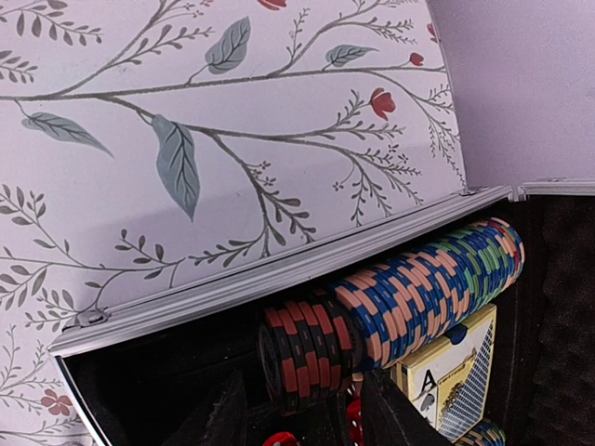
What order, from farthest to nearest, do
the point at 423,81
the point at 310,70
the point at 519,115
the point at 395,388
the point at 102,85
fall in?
the point at 519,115, the point at 423,81, the point at 310,70, the point at 102,85, the point at 395,388

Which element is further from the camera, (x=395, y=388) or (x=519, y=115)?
(x=519, y=115)

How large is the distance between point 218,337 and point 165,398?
3.4 centimetres

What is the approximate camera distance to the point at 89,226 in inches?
3.84

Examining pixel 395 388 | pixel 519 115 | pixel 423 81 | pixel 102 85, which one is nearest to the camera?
pixel 395 388

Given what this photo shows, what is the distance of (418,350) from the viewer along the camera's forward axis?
12.6 centimetres

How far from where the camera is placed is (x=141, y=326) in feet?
0.25

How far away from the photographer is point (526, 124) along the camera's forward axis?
18.0 cm

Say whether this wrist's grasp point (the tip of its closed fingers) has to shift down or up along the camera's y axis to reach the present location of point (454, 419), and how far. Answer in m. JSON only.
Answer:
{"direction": "down", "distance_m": 0.061}

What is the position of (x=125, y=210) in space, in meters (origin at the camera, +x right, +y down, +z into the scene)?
(-0.062, -0.004, 0.103)

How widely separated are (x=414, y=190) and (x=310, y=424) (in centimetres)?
12.3

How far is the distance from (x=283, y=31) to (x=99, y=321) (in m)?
0.13

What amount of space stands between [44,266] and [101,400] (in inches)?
2.22

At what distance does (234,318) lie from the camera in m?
0.12

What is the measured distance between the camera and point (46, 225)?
3.56 inches

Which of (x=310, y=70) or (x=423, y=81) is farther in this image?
(x=423, y=81)

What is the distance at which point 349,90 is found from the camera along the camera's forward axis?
0.446 feet

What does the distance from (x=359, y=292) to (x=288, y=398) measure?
4.1 cm

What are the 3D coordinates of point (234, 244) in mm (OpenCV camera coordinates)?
(-24, 9, 119)

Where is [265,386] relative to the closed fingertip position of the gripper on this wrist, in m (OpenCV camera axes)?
(-0.015, 0.016, 0.025)

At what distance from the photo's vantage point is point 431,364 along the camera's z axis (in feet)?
0.41

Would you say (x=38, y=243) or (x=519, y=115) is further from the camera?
(x=519, y=115)

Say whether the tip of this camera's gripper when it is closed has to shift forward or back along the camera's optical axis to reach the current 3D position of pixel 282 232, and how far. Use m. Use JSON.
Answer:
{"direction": "forward", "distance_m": 0.033}

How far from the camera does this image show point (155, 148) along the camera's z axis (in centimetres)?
10.6

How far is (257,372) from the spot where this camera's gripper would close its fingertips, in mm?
32

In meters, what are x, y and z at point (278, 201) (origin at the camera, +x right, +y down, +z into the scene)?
(-0.008, -0.008, 0.125)

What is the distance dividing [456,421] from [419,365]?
71 millimetres
